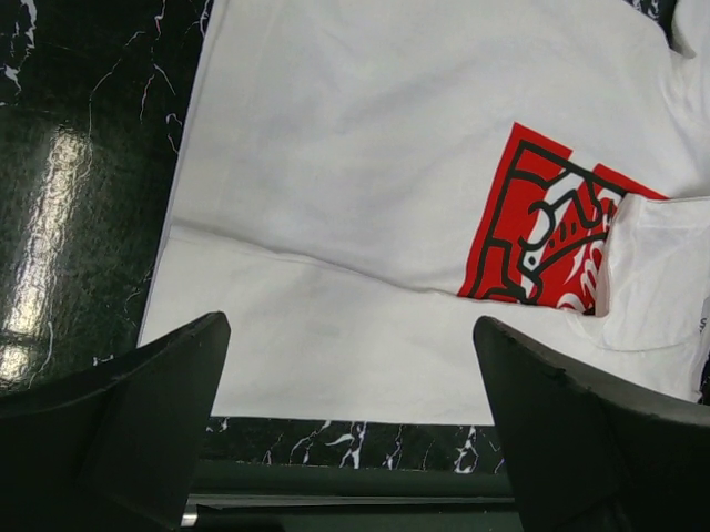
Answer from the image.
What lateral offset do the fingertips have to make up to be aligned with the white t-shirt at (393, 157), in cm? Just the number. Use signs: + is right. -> 2.6
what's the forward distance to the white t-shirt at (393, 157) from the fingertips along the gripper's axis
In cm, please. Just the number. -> 16.7
